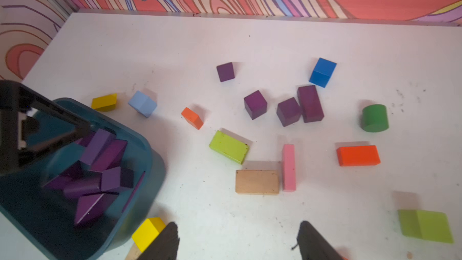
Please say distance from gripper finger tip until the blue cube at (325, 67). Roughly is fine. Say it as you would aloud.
Thirty centimetres.
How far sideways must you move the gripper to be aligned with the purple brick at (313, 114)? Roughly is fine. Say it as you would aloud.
Right: twelve centimetres.
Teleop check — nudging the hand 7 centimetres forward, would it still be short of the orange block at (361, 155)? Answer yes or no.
Yes.
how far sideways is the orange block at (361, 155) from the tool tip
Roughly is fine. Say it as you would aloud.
Right: eighteen centimetres.
